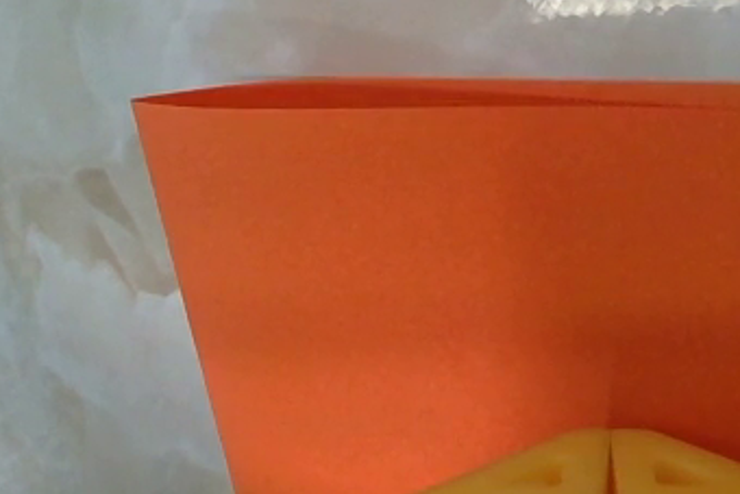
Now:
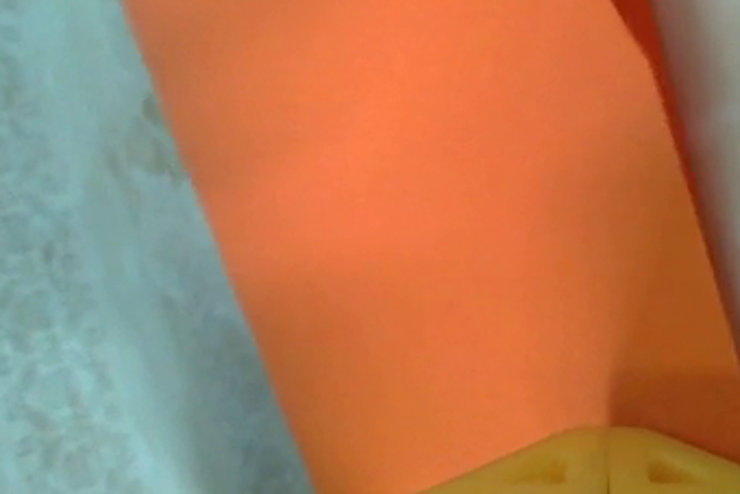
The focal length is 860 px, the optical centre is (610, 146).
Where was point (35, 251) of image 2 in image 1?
out of view
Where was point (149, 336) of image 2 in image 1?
[16, 412]
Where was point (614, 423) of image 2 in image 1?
moved
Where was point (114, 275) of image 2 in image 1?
out of view
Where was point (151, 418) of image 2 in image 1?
out of view
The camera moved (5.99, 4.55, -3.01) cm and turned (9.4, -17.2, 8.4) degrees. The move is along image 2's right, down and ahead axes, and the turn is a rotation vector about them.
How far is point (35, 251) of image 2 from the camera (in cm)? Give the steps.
Same point in image 1: out of view, so can't triangulate
Depth ~ 27.5 cm
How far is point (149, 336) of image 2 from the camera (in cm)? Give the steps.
Same point in image 1: (16, 412)
Lens distortion: too large to triangulate
Depth ~ 20.6 cm
